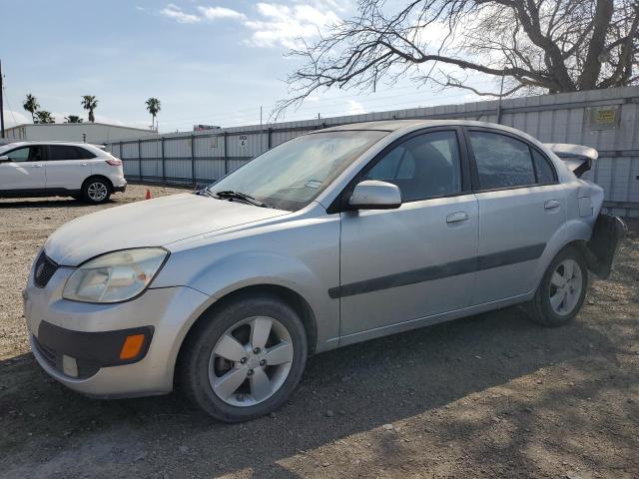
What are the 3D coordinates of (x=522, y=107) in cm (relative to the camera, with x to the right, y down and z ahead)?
(390, -254, 1023)

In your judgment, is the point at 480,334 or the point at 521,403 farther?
the point at 480,334

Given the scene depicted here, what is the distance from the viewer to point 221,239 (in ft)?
8.82

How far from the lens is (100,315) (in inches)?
97.0

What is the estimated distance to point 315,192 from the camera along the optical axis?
3.12 meters

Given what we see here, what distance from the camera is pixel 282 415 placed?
2.92 m

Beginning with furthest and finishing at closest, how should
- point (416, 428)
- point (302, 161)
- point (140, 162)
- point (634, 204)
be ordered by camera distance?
1. point (140, 162)
2. point (634, 204)
3. point (302, 161)
4. point (416, 428)

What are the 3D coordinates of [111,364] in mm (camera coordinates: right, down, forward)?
(-978, 589, 2504)

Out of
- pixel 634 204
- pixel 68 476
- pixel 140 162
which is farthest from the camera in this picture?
pixel 140 162

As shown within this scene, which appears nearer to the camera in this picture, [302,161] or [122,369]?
[122,369]

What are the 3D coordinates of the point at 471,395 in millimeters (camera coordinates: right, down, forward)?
(908, 931, 3176)

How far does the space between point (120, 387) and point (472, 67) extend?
17582 mm

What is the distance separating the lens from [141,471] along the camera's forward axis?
95.0 inches

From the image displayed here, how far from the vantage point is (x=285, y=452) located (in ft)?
8.44

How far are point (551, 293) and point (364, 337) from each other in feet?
6.16

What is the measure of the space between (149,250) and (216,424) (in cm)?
98

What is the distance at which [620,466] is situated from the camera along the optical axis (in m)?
2.48

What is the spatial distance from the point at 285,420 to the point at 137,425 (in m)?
0.78

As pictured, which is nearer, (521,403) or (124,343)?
(124,343)

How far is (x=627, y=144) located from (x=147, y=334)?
9.05 meters

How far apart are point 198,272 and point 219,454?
0.87 metres

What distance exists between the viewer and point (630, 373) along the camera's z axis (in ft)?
11.4

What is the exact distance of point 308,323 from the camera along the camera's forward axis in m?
3.03
